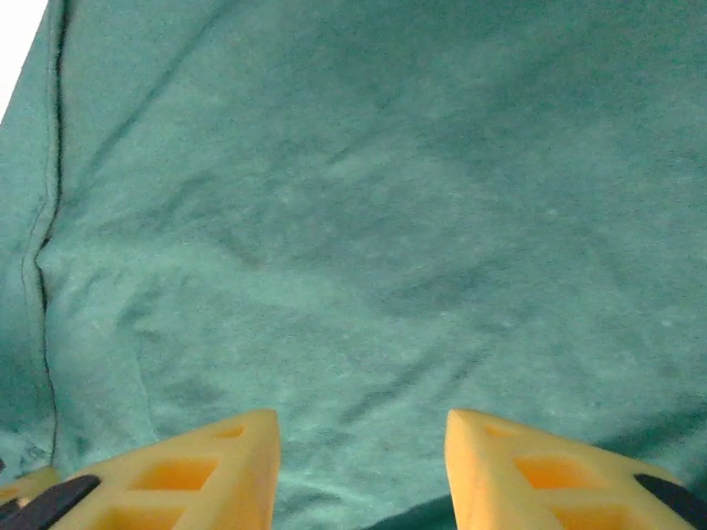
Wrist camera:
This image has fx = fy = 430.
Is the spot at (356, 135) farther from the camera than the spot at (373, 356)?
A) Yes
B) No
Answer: B
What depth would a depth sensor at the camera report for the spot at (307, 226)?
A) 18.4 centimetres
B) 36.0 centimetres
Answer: A
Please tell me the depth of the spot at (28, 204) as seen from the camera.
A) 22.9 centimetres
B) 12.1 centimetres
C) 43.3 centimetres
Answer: A
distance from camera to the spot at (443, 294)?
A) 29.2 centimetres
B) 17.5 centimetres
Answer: B
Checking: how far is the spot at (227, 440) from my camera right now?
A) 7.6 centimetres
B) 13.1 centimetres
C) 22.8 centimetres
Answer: A
